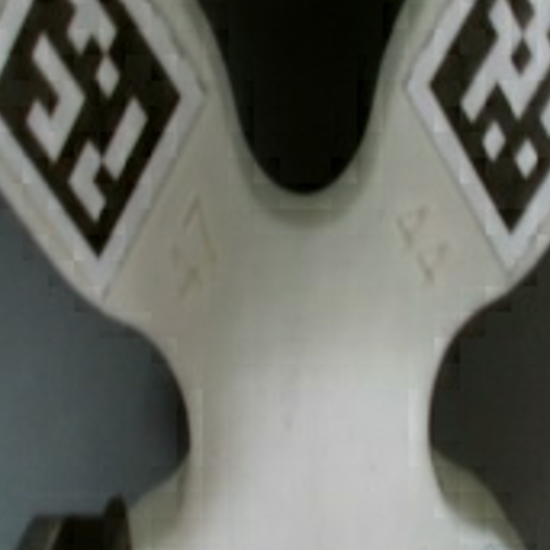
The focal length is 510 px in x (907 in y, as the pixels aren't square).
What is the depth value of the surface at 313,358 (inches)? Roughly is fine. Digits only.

3

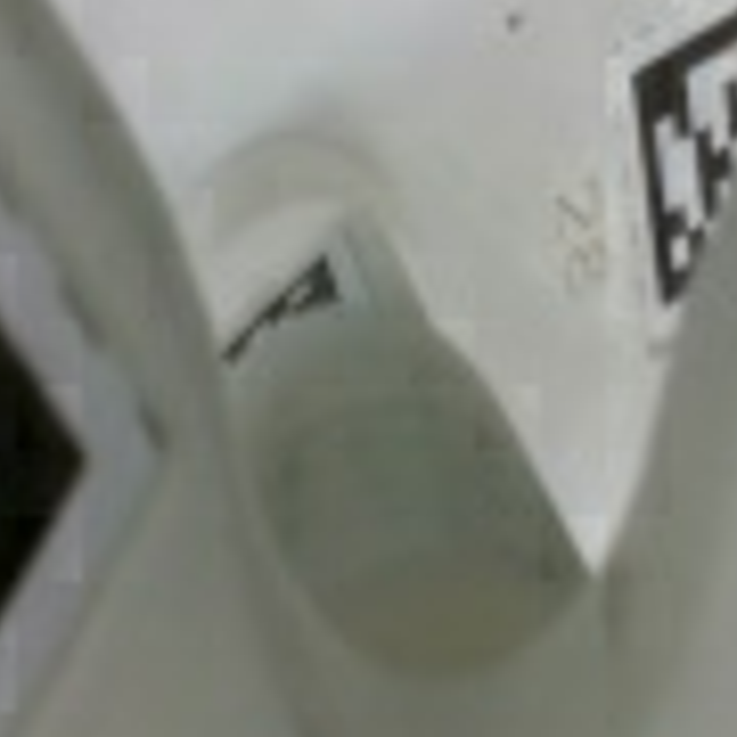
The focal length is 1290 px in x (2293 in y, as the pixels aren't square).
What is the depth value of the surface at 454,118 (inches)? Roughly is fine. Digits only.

7

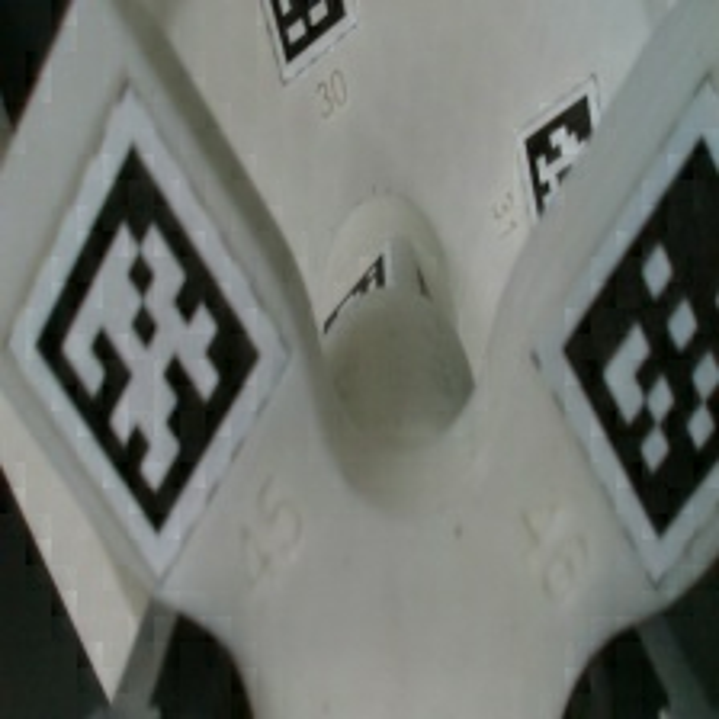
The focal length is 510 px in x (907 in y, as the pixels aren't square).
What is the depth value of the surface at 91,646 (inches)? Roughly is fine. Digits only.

7

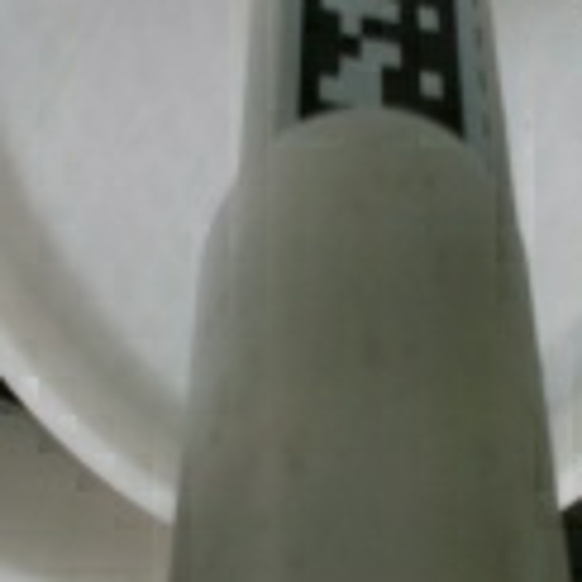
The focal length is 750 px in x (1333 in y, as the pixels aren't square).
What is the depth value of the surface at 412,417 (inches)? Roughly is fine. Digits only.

3

